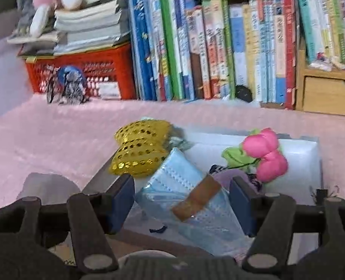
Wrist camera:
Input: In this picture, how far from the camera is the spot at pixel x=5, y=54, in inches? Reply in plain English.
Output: From the lens, the spot at pixel x=5, y=54 is about 26.7 in away.
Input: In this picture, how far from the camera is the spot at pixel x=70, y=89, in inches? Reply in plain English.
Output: From the lens, the spot at pixel x=70, y=89 is about 26.9 in away.
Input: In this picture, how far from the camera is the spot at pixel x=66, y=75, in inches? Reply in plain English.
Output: From the lens, the spot at pixel x=66, y=75 is about 26.8 in away.
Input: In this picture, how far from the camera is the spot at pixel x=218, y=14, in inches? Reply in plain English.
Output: From the lens, the spot at pixel x=218, y=14 is about 20.3 in away.
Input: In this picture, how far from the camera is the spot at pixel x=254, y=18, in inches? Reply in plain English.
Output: From the lens, the spot at pixel x=254, y=18 is about 19.6 in away.
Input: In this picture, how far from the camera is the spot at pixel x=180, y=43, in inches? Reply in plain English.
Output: From the lens, the spot at pixel x=180, y=43 is about 22.7 in away.
